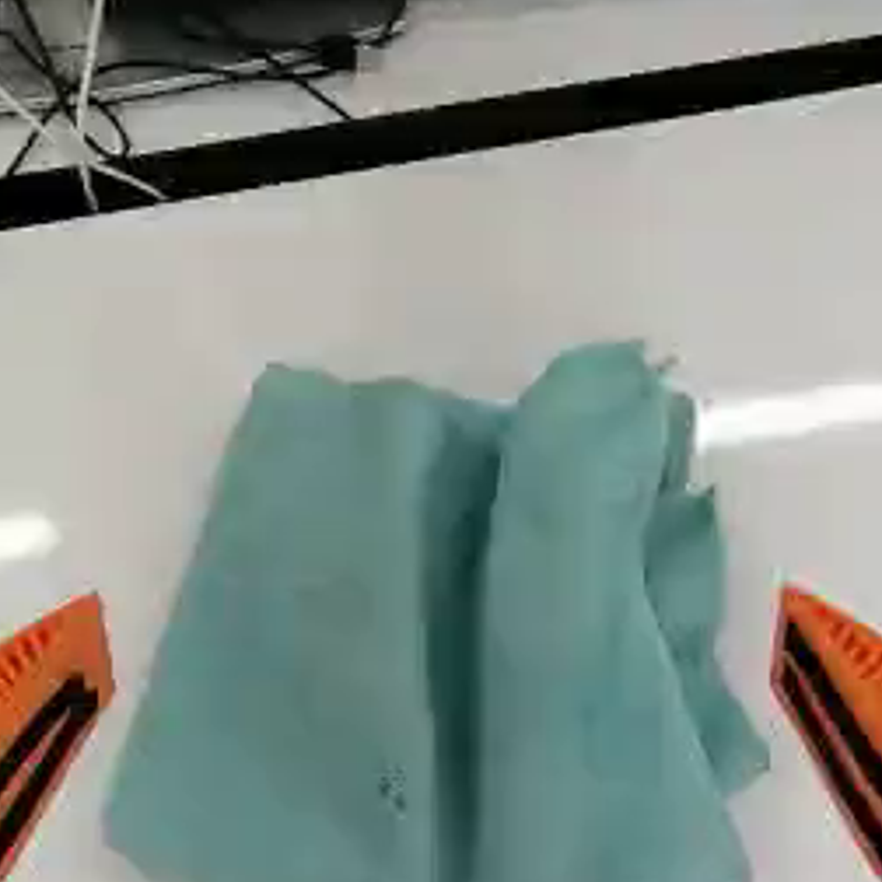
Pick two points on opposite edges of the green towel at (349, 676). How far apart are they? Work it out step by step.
Actual size ≈ 19.8 cm
Opposite edges: (149, 690), (711, 653)
Apparent size = √((711 − 149)² + (690 − 653)²) = 563 px
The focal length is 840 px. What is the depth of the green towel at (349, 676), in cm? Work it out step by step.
Distance from the camera = focal length × actual size ÷ apparent size = 840 × 19.8 ÷ 563 = 29.5 cm
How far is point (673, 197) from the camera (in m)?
0.392
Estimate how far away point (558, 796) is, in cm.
27.0
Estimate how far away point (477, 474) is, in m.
0.321
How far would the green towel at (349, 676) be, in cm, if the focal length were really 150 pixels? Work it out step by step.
Distance from the camera = focal length × actual size ÷ apparent size = 150 × 19.8 ÷ 563 = 5.3 cm
